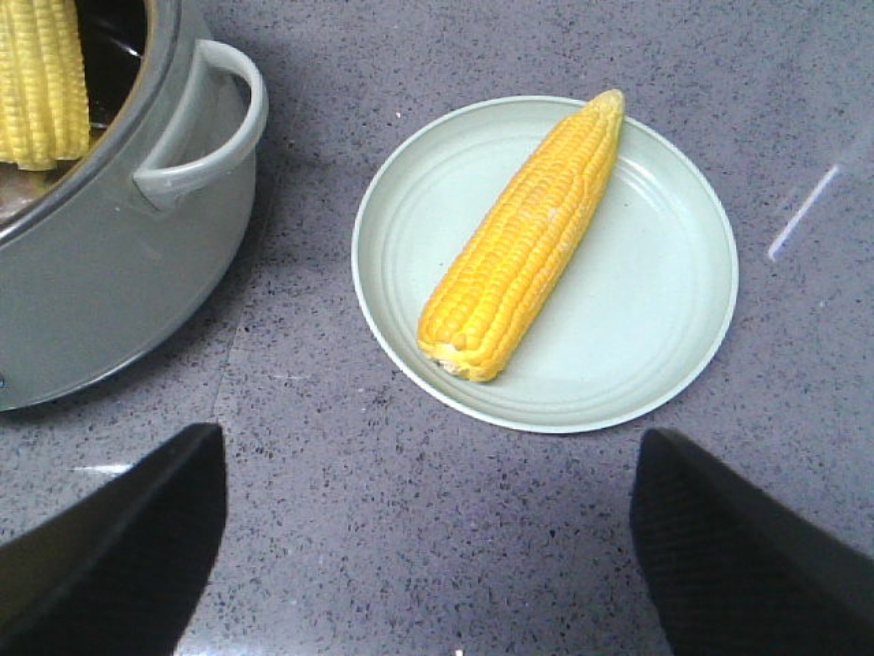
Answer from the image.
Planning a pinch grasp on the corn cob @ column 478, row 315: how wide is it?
45 mm

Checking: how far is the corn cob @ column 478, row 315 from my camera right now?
307 mm

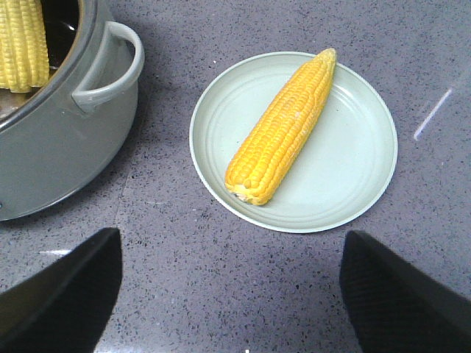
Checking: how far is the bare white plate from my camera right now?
350 mm

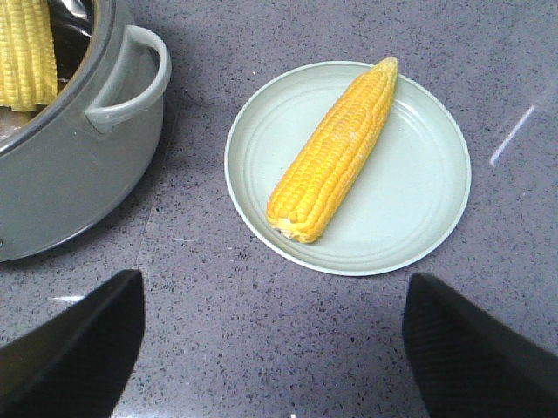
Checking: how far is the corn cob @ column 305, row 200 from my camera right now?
307 mm

